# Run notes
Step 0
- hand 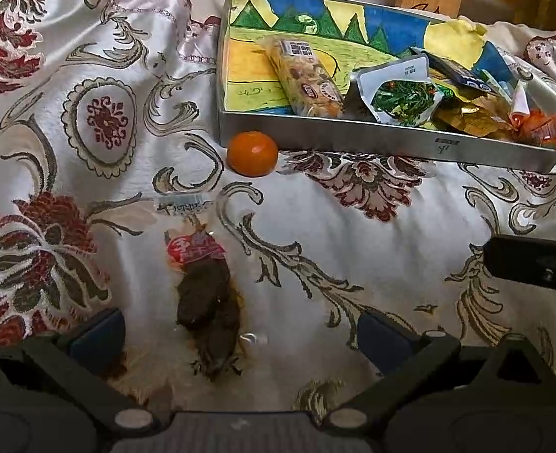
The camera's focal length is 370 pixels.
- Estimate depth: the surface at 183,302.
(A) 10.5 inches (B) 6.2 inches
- (B)
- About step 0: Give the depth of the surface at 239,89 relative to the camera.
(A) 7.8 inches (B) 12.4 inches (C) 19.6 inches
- (B)
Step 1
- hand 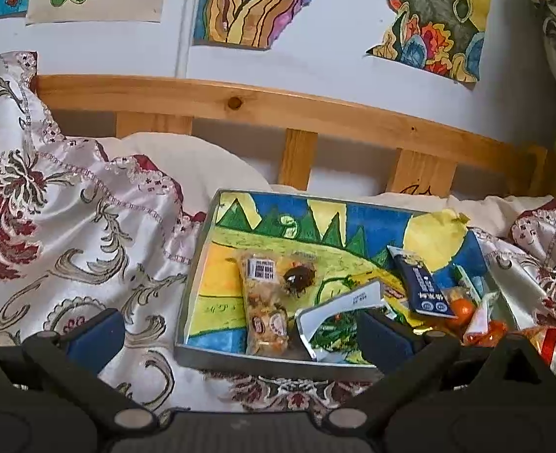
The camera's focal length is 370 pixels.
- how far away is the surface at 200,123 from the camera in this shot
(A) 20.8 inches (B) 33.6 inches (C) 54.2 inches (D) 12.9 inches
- (A)
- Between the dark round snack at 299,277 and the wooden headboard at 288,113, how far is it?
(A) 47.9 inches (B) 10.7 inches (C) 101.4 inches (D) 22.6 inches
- (B)
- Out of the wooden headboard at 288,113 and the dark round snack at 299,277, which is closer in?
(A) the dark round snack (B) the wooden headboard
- (A)
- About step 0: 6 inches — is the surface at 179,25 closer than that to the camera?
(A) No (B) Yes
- (A)
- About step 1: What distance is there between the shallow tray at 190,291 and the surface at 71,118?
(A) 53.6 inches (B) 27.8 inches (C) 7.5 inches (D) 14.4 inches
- (D)
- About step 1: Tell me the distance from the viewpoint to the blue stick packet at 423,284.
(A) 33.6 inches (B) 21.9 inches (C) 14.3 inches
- (C)
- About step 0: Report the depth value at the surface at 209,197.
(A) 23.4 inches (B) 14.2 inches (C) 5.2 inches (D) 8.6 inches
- (D)
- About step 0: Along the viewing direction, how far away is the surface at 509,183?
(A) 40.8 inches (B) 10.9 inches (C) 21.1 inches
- (B)
